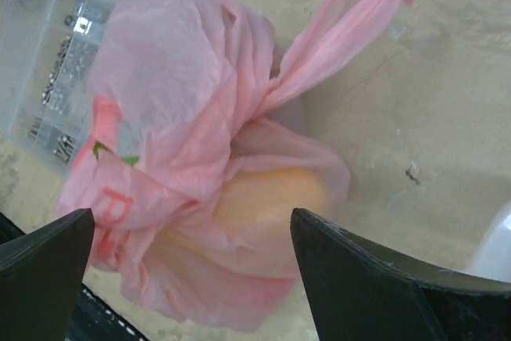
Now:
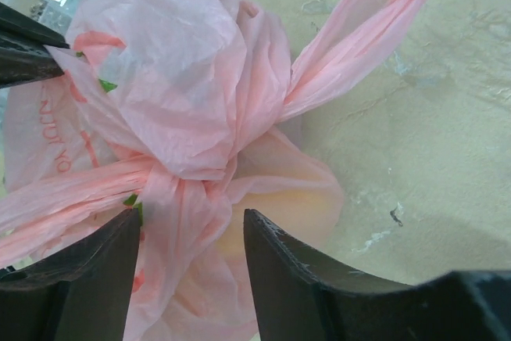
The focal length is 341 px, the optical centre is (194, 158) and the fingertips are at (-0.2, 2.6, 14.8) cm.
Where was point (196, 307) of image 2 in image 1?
[210, 260]
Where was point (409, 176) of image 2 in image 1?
[418, 134]
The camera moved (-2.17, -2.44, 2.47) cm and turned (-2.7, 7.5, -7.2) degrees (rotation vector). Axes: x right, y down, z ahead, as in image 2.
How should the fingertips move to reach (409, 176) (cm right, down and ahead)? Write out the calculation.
Same point in image 1: (418, 134)
Lens distortion: small
Without the rotation = (418, 134) rotated by (2.7, -7.5, 7.2) degrees = (361, 144)
Disparity in x = 361 - 409 = -48 px
Pixels from centre = 361 - 194 = 167 px
Depth = (focal length * move right - pixels from centre * move ahead) / disparity = (341 * (-2.17) - 167 * 2.47) / (-48) = (-739.97 - 412.49) / (-48) = -1152.46 / (-48) = 24.0 cm
Right of the camera ~ 15.3 cm
Down from the camera ~ 1.3 cm
From the fingertips = (right, down, depth) - fingertips = (15.3, 1.3, 24.0) - (-0.2, 2.6, 14.8) = (15.5, -1.3, 9.2) cm
Would the fingertips close on that exact spot? no
